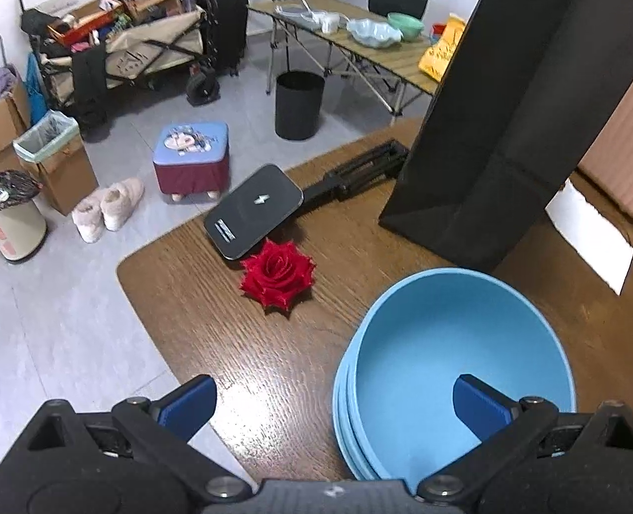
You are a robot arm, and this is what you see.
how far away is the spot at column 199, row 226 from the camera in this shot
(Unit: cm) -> The depth is 36.4 cm.
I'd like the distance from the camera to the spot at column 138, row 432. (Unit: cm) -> I'd estimate 7.4 cm.
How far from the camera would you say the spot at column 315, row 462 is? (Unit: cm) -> Looks like 24.8 cm.
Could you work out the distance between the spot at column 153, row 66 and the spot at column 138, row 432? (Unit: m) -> The distance is about 1.909 m.
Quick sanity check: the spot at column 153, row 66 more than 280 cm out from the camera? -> nope
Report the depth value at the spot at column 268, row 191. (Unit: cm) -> Roughly 34.2 cm.
